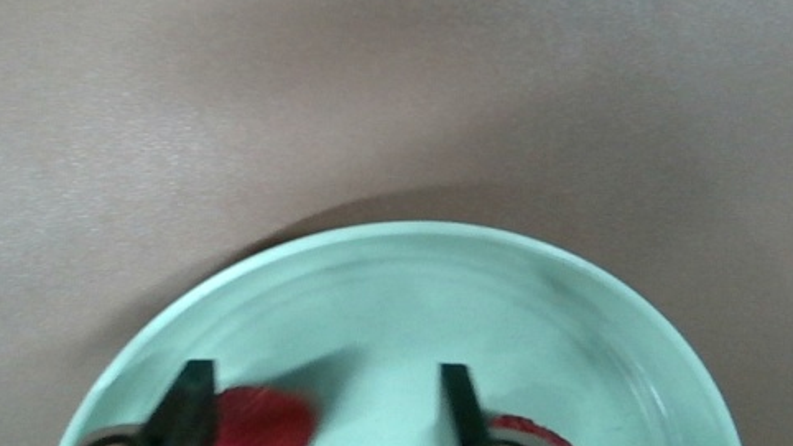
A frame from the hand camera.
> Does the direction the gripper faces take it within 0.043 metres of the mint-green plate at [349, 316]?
Yes
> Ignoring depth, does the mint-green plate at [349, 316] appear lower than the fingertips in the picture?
No
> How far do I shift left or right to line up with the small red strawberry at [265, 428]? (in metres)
Left by 0.016 metres
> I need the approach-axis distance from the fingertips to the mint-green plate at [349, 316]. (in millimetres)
Approx. 22 millimetres
